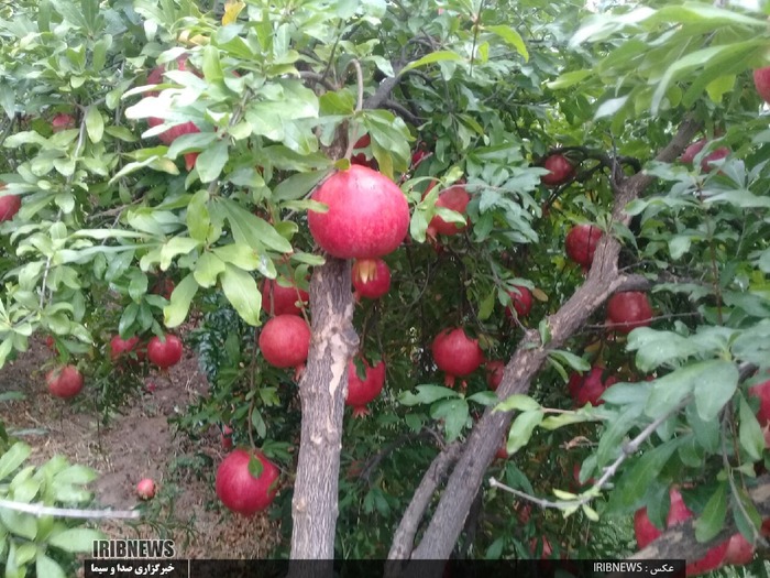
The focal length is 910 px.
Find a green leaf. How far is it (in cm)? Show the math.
Location: (242, 293)
Opposite edges: (227, 264), (259, 324)
Span in pixels = sqrt((259 - 227)**2 + (324 - 264)**2) = 68 px
Actual span ~ 6.0 cm
Distance = focal length * actual span / span in pixels = 910 * 6.0 / 68 = 80.3 cm
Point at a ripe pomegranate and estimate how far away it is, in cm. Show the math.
Location: (360, 215)
Opposite edges: (308, 219), (408, 209)
Span in pixels = sqrt((408 - 308)**2 + (219 - 209)**2) = 100 px
Actual span ~ 9.5 cm
Distance = focal length * actual span / span in pixels = 910 * 9.5 / 100 = 86.5 cm
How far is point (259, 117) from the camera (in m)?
0.75
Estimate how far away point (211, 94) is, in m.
0.75
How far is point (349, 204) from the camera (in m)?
0.85
